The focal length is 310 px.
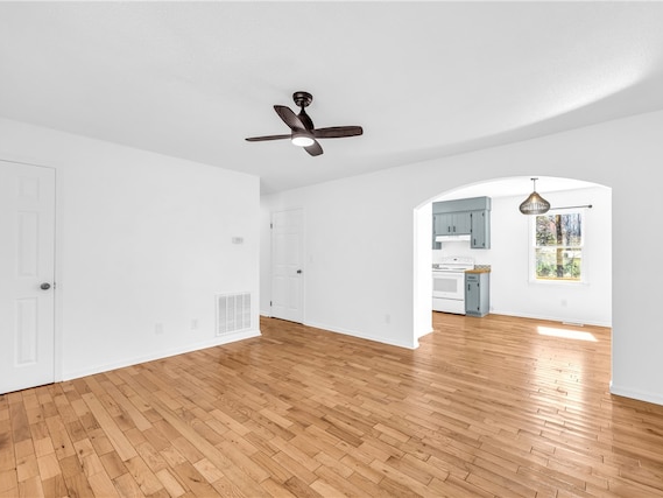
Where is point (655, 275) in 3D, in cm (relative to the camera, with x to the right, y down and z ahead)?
(288, 24, 266)

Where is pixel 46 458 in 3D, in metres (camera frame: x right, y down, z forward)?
(-1.84, 1.36, 2.10)

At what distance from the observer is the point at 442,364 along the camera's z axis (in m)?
3.66

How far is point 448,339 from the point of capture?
467 centimetres

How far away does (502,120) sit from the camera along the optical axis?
9.37ft

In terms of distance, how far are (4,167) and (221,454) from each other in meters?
3.32

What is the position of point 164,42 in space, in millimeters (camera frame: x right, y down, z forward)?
(-983, -1221, 1893)

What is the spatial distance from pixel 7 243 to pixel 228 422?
8.93 ft

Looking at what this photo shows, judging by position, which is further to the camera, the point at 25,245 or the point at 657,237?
the point at 25,245

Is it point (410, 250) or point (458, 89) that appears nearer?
point (458, 89)

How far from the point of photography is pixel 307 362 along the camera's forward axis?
3.80 meters

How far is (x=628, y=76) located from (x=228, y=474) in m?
3.74

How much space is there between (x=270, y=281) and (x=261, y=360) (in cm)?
269

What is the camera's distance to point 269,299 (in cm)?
645

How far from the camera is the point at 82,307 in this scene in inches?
136

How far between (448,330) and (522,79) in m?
4.03

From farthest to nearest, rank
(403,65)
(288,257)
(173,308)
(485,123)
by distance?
(288,257), (173,308), (485,123), (403,65)

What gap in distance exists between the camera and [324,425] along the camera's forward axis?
2.41 m

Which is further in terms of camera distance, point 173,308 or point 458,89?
point 173,308

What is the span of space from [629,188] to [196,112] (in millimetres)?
4024

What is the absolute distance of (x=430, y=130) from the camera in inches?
123

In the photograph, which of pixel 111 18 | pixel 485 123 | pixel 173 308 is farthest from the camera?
pixel 173 308

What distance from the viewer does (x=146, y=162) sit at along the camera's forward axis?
3941mm
